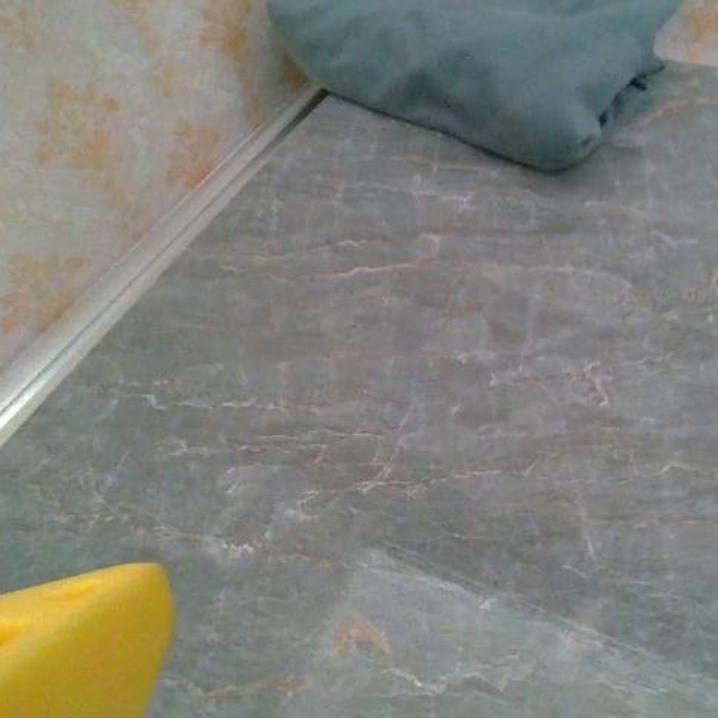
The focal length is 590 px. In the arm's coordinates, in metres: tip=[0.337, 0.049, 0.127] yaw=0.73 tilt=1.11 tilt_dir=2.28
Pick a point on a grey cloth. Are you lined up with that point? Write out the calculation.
Grey cloth: at (530, 81)
Spot straight below the gripper: (448, 694)
Gap right in the image: about 0.046 m
Gap up in the image: about 0.285 m
Image right, in the arm's axes = (cos(yaw), sin(yaw)) = (cos(0.73), sin(0.73)) = (0.745, 0.667)
Image up, in the arm's axes = (-sin(yaw), cos(yaw)) = (-0.667, 0.745)
Move = gap right * image right + gap up * image up = 0.046 * (0.745, 0.667) + 0.285 * (-0.667, 0.745) = (-0.156, 0.243) m
Goal = tip + move = (0.337, 0.049) + (-0.156, 0.243) = (0.181, 0.292) m
Distance to move = sqrt((-0.156)^2 + 0.243^2) = 0.289 m
Lined up (within 0.02 m)? 0.289 >= 0.02, so no
